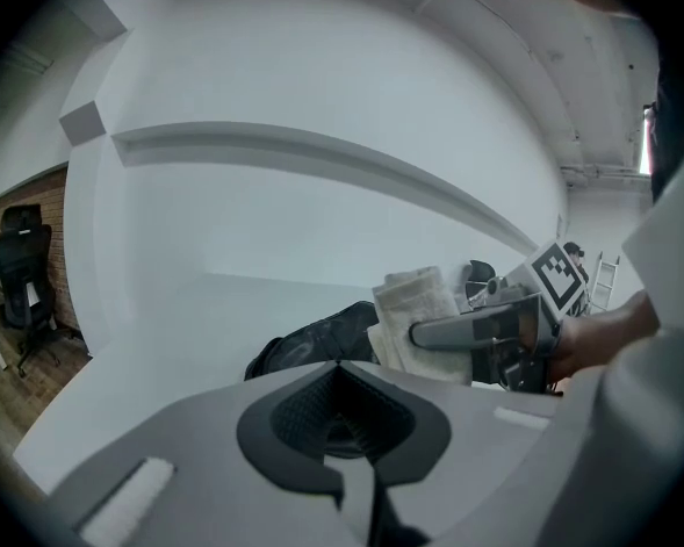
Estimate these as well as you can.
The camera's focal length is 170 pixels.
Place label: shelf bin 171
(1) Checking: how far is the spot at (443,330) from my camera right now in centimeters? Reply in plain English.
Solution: It's 15.0 centimeters away.
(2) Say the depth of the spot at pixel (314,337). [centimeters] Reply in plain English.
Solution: The spot at pixel (314,337) sits about 35.7 centimeters away.
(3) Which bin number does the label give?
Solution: The label gives bin number 171.
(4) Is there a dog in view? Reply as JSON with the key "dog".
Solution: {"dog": false}
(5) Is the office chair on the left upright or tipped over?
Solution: Upright
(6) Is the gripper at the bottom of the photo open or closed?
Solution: The gripper at the bottom is open.
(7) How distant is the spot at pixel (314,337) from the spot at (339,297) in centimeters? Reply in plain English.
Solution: I'd say 48.2 centimeters.
